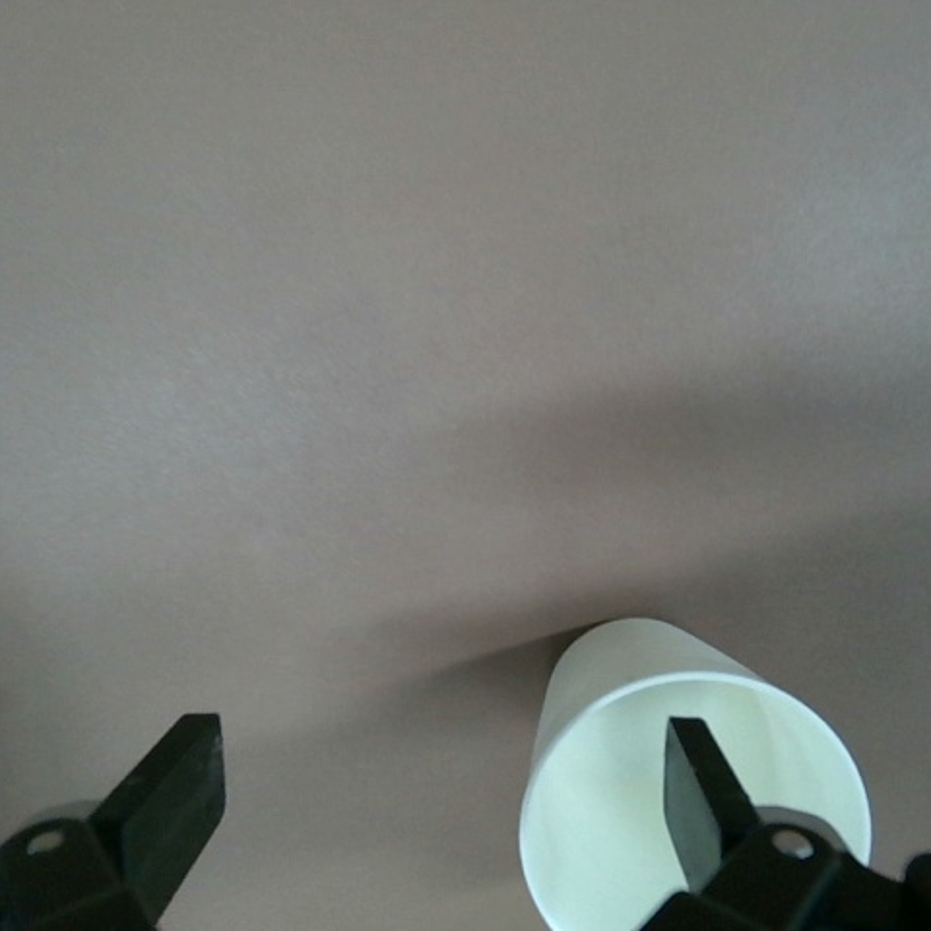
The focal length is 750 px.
**Which way, and how far, should the hand shift sideways to be centered on the cup in mm? Positive means right.**
+40

**Homework: given the wrist camera view, must the robot's hand move up or down to point directly at the cup?**
down

**how far is the cup in front of gripper along the direction its pointing
(Unit: mm)**
37

